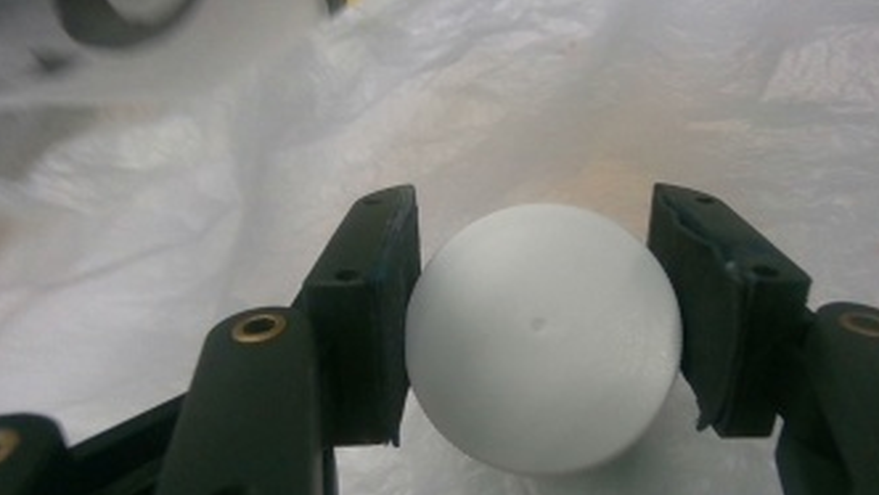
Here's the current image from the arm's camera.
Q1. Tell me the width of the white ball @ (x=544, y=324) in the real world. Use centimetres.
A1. 4.4 cm

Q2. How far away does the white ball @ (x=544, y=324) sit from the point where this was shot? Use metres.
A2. 0.095 m

